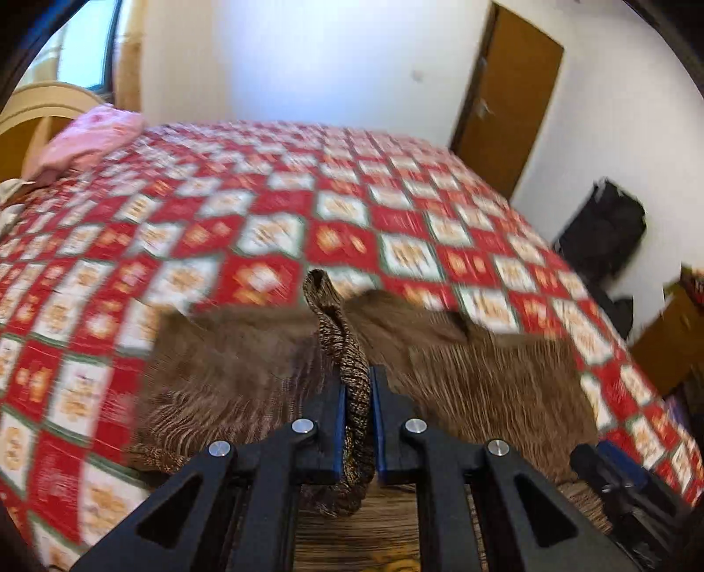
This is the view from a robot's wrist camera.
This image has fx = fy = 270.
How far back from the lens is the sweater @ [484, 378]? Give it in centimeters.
The estimated depth of the sweater @ [484, 378] from the camera is 23.0 cm.
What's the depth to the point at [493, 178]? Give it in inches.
From where the picture was taken, the point at [493, 178] is about 83.3 in away.
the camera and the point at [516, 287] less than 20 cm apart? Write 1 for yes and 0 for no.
0
